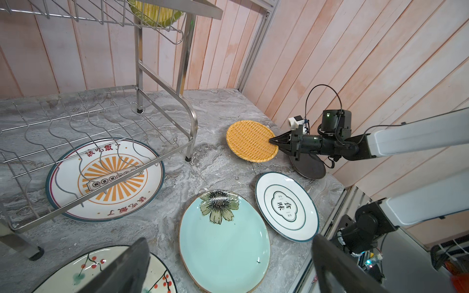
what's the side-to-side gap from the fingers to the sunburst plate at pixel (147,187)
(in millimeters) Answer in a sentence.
It's 184 mm to the left.
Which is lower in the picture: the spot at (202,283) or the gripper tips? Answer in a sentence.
The spot at (202,283) is lower in the picture.
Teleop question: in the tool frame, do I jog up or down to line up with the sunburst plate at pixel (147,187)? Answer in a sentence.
Move down.
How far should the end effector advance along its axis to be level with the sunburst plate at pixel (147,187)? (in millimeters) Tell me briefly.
Something like 229 mm.
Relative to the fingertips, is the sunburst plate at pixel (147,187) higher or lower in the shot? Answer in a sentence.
In the shot, the sunburst plate at pixel (147,187) appears higher than the fingertips.
